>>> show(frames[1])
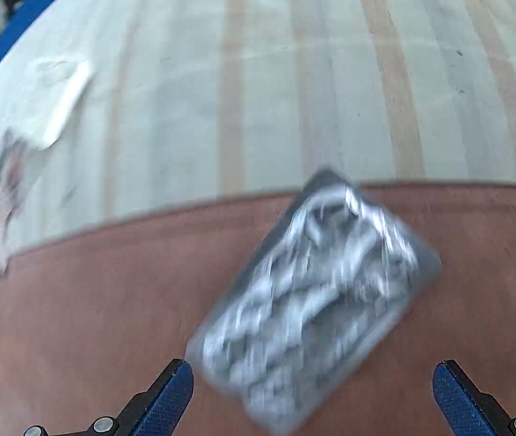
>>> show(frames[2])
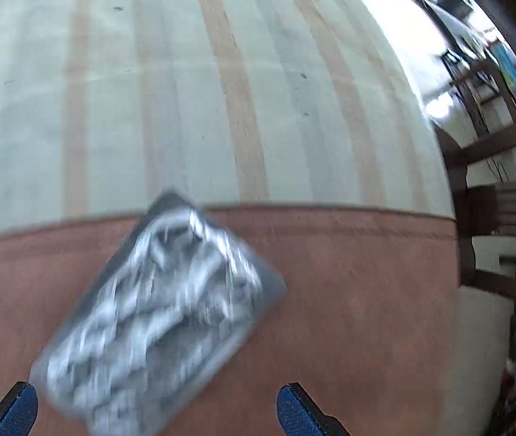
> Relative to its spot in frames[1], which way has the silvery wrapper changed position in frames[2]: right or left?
left
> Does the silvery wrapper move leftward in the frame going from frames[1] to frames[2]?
yes
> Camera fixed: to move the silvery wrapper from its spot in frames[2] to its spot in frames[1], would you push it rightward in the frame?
yes
